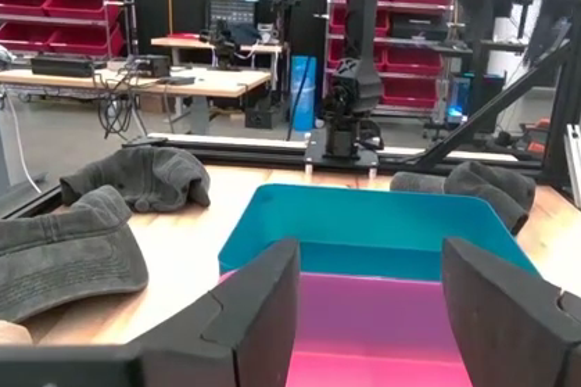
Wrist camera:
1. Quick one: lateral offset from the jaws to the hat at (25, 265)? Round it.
left by 27cm
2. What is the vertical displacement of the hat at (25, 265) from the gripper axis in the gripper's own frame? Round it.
down by 14cm
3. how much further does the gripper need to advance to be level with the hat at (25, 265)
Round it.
approximately 23cm
